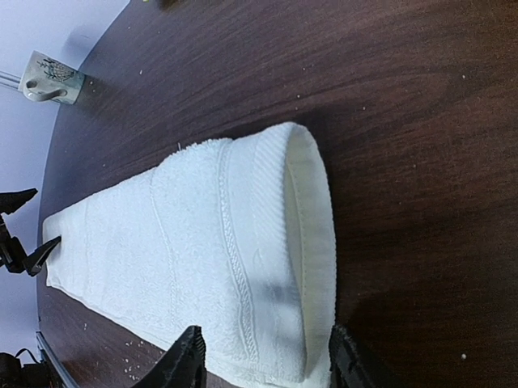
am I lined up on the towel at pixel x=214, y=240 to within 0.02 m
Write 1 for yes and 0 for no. 0
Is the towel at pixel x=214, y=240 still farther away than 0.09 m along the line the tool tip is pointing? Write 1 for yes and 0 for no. 0
